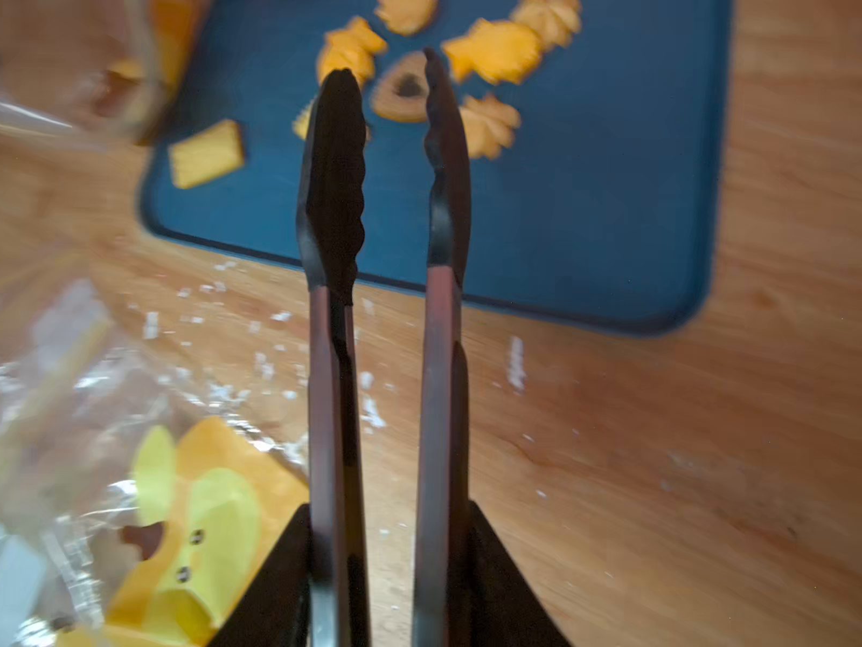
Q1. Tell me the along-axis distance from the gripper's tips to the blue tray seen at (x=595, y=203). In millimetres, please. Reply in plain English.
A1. To be level with the blue tray seen at (x=595, y=203), the gripper must still advance 166 mm.

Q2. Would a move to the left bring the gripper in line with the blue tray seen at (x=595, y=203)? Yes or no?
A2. no

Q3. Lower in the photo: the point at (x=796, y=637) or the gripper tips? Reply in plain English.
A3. The point at (x=796, y=637) is lower in the photo.

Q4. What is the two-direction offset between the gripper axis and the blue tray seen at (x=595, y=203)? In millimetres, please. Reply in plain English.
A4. In the gripper's frame, pointing the fingers straight at the blue tray seen at (x=595, y=203) calls for a shift of 125 mm right and 46 mm up.

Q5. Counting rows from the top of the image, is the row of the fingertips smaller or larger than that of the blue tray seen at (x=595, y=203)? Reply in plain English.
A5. The row number is larger for the fingertips.

